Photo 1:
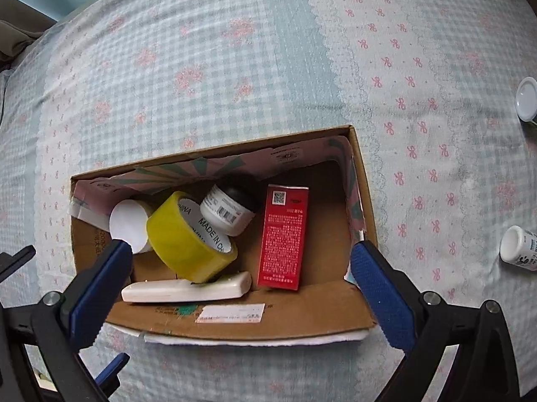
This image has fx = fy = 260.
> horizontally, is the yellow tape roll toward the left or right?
Left.
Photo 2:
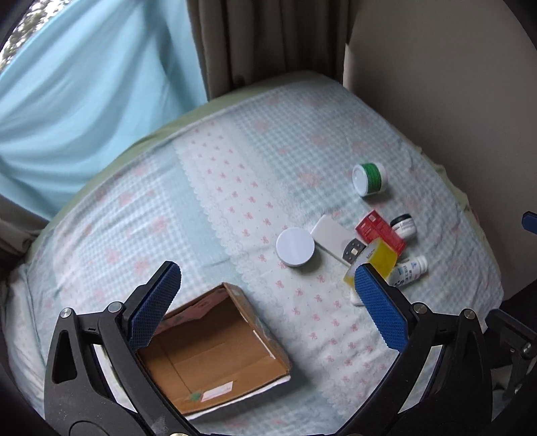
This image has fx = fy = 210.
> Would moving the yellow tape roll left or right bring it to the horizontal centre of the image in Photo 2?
Left.
